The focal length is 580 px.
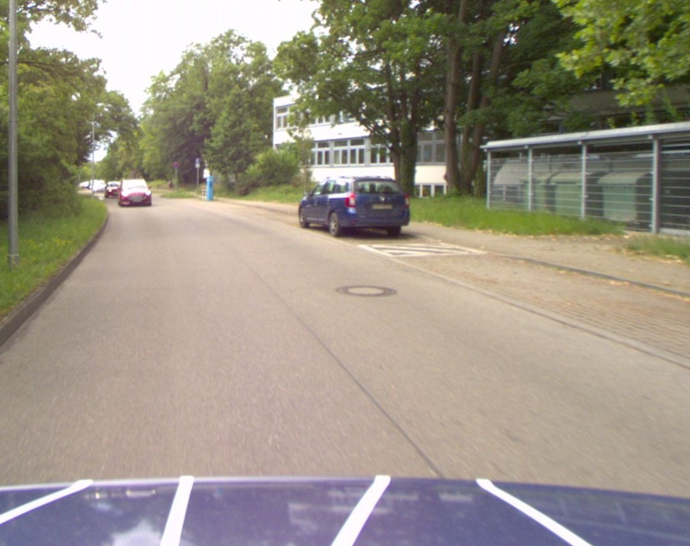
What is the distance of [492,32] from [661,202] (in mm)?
10526

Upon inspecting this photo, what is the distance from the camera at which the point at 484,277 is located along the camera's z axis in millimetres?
10393

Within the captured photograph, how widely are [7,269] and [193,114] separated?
63.3m

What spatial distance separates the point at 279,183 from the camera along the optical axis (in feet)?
145

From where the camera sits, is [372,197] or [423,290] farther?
[372,197]

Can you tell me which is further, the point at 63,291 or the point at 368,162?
the point at 368,162

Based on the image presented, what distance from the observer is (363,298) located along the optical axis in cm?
853

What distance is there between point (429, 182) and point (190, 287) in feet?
124

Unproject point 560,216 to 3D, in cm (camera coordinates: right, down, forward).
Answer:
(565, -170, 1822)

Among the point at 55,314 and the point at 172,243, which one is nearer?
the point at 55,314

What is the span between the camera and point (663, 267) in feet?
37.5

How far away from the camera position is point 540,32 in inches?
938

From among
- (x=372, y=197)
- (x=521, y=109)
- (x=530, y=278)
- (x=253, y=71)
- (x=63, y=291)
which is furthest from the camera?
(x=253, y=71)

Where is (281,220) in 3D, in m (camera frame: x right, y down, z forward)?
(-2.53, -1.99, 22.49)

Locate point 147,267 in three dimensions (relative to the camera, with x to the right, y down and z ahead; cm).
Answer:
(-376, -5, 1061)

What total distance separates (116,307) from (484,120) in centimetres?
2123

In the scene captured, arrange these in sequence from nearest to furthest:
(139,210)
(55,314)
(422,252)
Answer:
(55,314)
(422,252)
(139,210)

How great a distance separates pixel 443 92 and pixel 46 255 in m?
24.2

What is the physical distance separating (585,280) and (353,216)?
5.43 m

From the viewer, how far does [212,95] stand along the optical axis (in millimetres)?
72729

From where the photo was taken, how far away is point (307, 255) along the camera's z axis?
12.8 metres

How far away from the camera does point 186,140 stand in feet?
224

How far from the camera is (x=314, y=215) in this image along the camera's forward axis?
1617cm
